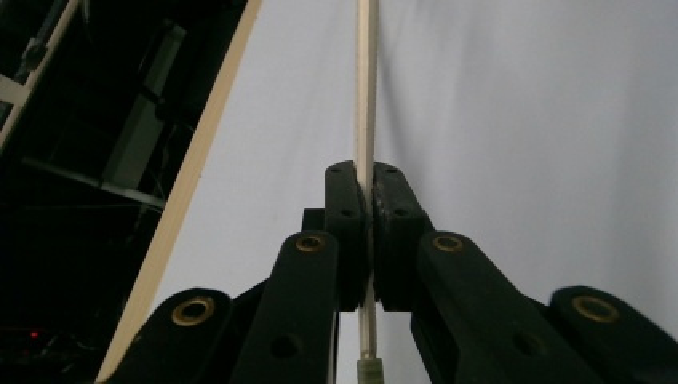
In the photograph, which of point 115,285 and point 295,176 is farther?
point 115,285

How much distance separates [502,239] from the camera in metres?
0.17

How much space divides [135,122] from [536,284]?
1.65m

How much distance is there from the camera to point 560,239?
0.497ft

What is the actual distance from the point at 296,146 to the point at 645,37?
0.724ft

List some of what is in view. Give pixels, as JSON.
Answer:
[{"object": "hanger", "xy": [365, 96]}]

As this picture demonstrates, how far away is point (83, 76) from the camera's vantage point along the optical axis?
1.37 m

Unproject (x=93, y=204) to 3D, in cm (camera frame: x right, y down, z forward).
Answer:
(-106.8, 5.5, 150.4)

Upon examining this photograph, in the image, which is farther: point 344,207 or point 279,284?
point 344,207

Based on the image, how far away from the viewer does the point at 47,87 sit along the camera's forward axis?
83.6 cm

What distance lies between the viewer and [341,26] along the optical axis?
306 mm

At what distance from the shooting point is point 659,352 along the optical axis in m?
0.05

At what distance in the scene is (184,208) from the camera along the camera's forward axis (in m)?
0.41

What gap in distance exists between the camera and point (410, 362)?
0.17 metres

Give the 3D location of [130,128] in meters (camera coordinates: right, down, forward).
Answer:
(-0.878, -0.265, 1.459)

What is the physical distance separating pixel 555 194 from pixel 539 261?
3.2cm

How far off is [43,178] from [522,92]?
1600 millimetres

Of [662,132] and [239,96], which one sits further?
[239,96]
